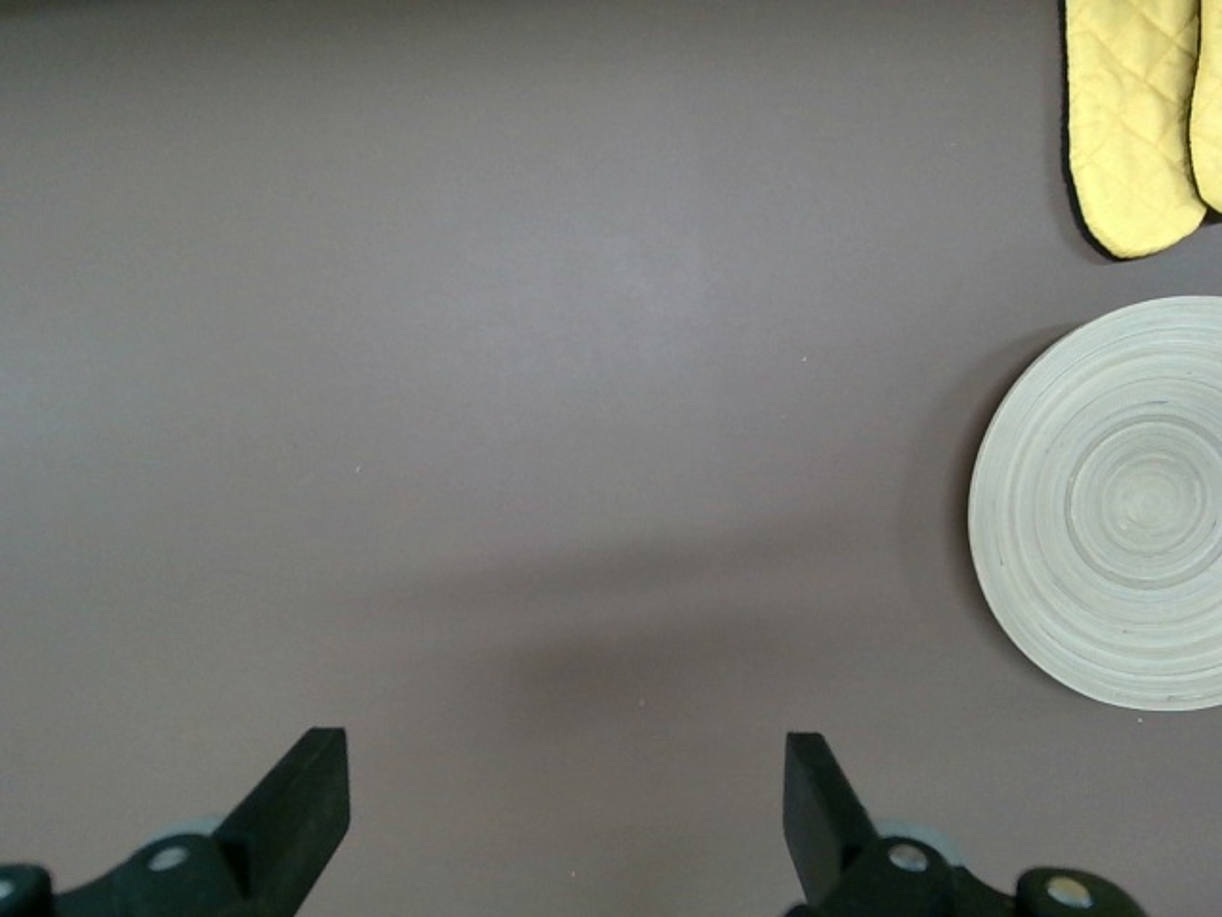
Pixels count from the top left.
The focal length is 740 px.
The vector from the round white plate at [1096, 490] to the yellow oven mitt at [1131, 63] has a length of 30.0 centimetres.
